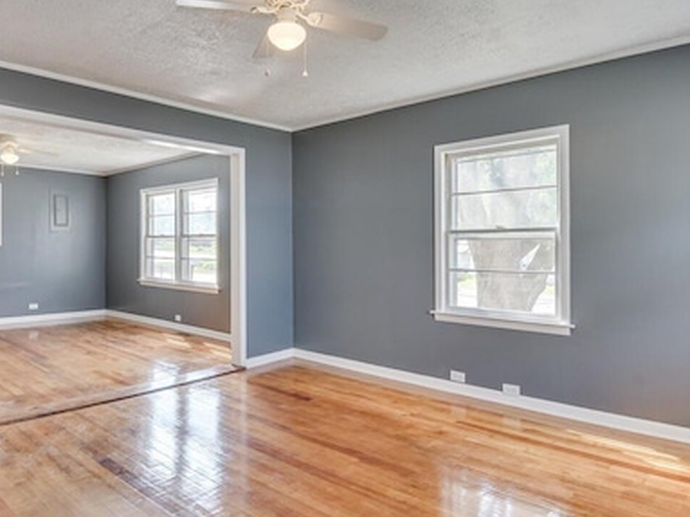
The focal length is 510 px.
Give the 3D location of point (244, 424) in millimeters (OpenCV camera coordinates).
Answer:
(-763, 1220, 3798)

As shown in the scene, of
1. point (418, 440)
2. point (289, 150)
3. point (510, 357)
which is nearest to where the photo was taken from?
point (418, 440)

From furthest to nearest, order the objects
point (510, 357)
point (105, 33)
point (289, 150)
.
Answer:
1. point (289, 150)
2. point (510, 357)
3. point (105, 33)

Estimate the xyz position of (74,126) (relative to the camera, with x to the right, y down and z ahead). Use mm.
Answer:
(-2281, -1108, 4036)

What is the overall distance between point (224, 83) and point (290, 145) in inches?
72.2

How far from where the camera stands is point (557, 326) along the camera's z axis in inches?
161

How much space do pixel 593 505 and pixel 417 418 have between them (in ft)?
4.69

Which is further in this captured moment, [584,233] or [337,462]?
[584,233]

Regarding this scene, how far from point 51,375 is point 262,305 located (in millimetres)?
2245

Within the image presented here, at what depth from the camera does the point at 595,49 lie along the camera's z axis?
11.9ft

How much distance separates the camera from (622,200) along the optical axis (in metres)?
3.82

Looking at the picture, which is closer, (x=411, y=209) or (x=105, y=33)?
(x=105, y=33)

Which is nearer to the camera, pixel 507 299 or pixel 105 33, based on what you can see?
pixel 105 33

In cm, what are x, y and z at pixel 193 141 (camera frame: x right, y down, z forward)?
(-151, -117, 488)

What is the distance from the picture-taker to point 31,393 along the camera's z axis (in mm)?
4358

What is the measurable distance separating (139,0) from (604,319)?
3729 mm

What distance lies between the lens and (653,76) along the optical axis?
3664 mm

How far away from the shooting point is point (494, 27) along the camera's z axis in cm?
320

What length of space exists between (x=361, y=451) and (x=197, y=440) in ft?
3.65

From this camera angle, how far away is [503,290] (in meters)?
4.45

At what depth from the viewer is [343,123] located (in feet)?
17.8

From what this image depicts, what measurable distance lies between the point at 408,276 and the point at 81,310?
6.22 meters

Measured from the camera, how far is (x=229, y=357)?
19.4 feet
